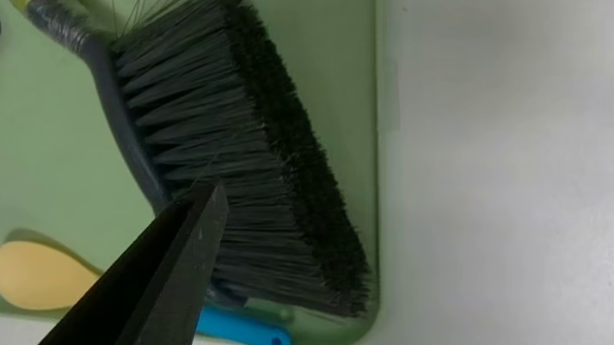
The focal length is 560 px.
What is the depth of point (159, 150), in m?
0.238
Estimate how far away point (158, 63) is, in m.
0.229
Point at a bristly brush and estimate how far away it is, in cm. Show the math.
Location: (203, 109)
Endpoints: (115, 140), (266, 33)
Span in the image = √((266 - 115)² + (140 - 33)²) = 185 px
Actual span ≈ 7.9 cm
Depth = focal length × actual span / span in the image = 560 × 7.9 / 185 = 23.9 cm
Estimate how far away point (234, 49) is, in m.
0.217
